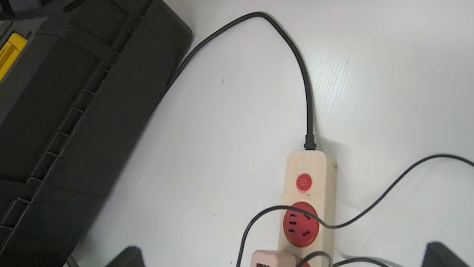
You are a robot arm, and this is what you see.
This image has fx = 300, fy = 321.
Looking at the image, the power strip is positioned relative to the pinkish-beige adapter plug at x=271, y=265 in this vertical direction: up.
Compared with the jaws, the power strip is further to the right in the image.
